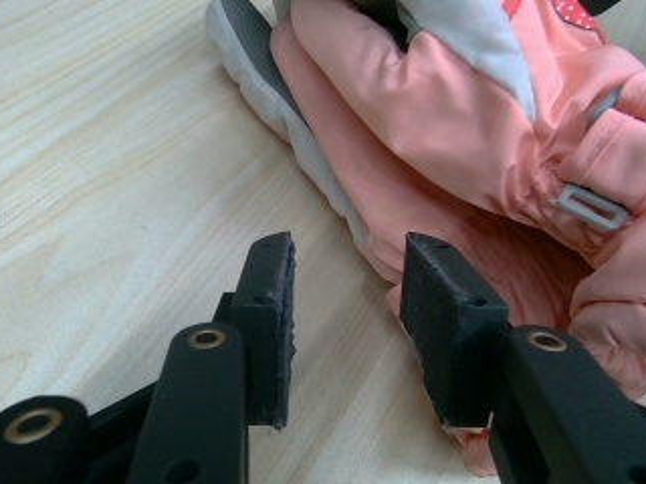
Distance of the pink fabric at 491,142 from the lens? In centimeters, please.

~11.6 centimetres.

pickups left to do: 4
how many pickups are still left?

there are 4 pickups left.

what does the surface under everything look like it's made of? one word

wood

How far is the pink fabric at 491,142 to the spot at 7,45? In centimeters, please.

~19.5 centimetres.

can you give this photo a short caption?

black gripper above a light tabletop

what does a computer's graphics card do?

it handles drawing the images that show up on the screen.

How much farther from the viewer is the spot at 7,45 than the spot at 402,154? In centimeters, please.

~4.9 centimetres.

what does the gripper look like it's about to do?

pick up something soft

